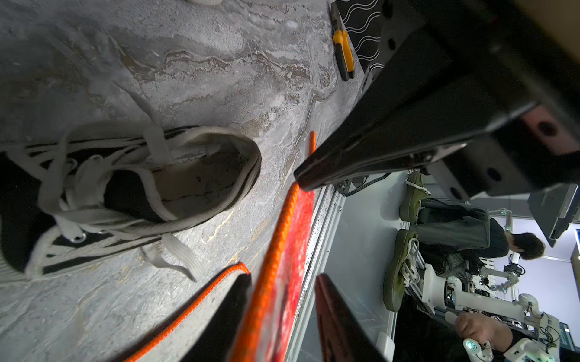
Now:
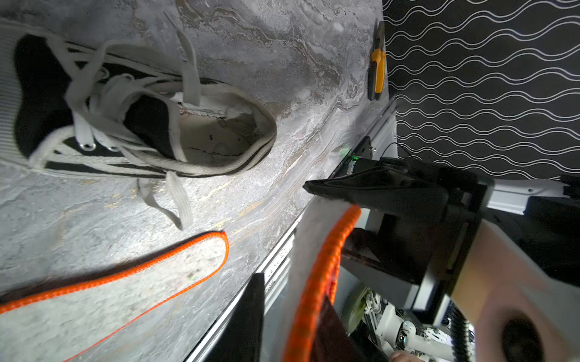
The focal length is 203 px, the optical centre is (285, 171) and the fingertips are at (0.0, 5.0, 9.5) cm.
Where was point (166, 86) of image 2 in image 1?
[134, 154]
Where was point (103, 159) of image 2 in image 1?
[98, 244]
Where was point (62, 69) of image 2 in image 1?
[29, 175]
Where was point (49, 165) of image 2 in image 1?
[46, 270]
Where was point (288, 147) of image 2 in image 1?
[279, 157]
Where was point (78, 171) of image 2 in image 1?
[77, 264]
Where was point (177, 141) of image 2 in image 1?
[159, 205]
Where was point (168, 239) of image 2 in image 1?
[189, 290]
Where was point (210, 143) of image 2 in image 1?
[200, 184]
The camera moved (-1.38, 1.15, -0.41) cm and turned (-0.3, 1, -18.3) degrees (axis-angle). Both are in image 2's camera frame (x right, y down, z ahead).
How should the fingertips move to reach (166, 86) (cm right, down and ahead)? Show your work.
In image 1: (134, 154)
Lens distortion: small
Without the rotation = (134, 154) rotated by (0.3, -1, 18.3) degrees = (142, 105)
Disparity in x = 142 - 166 = -24 px
Pixels from centre = 142 - 285 = -143 px
Depth = (focal length * move right - pixels from centre * move ahead) / disparity = (203 * (-1.38) - (-143) * (-0.41)) / (-24) = (-280.14 - 58.63) / (-24) = -338.77 / (-24) = 14.1 cm
Right of the camera: about -8.3 cm
Down from the camera: about -5.5 cm
From the fingertips = (right, down, depth) - fingertips = (-8.3, -5.5, 14.1) - (0.0, 5.0, 9.5) = (-8.3, -10.5, 4.6) cm
Between the fingers? no
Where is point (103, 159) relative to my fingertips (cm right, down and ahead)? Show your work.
In image 1: (98, 244)
Lens distortion: small
Without the rotation = (98, 244) rotated by (0.3, -1, 18.3) degrees = (78, 180)
Disparity in x = 78 - 103 = -25 px
Pixels from centre = 78 - 285 = -207 px
Depth = (focal length * move right - pixels from centre * move ahead) / disparity = (203 * (-1.38) - (-207) * (-0.41)) / (-25) = (-280.14 - 84.87) / (-25) = -365.01 / (-25) = 14.6 cm
Right of the camera = (x - centre x) * depth / focal length = (103 - 285) * 14.6 / 203 = -13.1 cm
Down from the camera = (y - centre y) * depth / focal length = (159 - 171) * 14.6 / 203 = -0.9 cm
From the fingertips = (right, down, depth) - fingertips = (-13.1, -0.9, 14.6) - (0.0, 5.0, 9.5) = (-13.1, -5.9, 5.1) cm
Between the fingers? no
